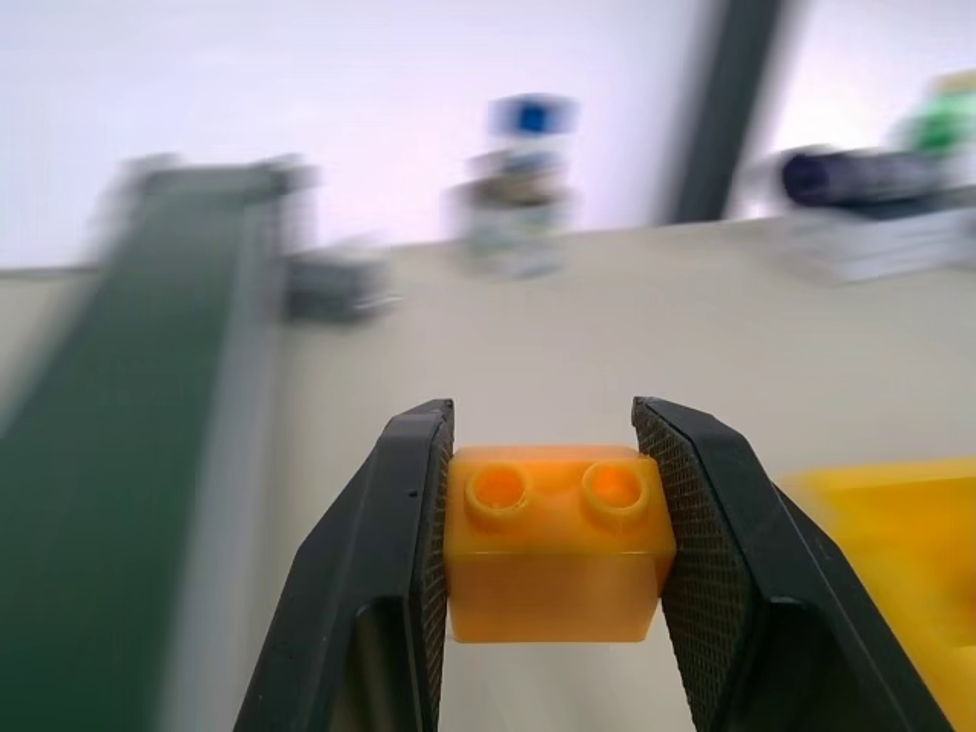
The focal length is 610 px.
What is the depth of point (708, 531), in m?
0.070
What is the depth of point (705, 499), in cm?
7.1
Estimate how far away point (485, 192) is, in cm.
52.1
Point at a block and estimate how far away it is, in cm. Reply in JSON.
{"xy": [554, 537], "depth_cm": 7.9}
